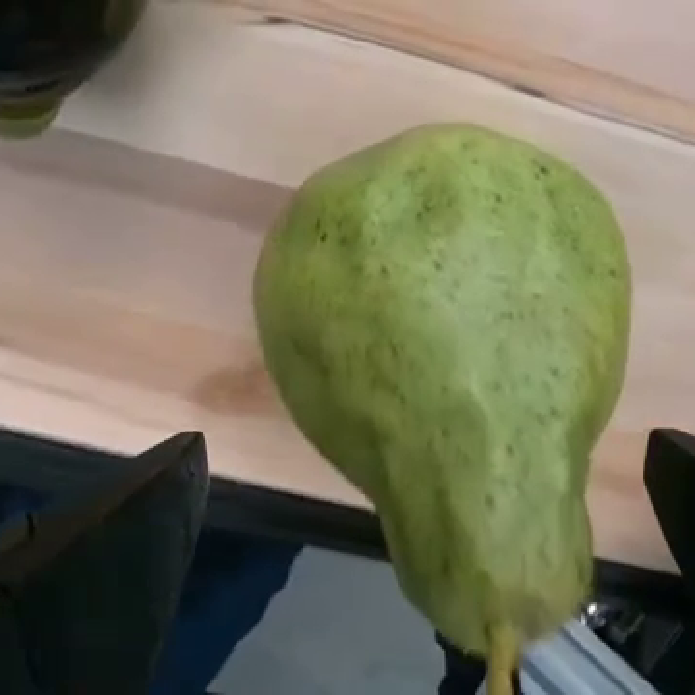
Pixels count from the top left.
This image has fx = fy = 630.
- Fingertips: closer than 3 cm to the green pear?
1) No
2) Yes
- 2) Yes
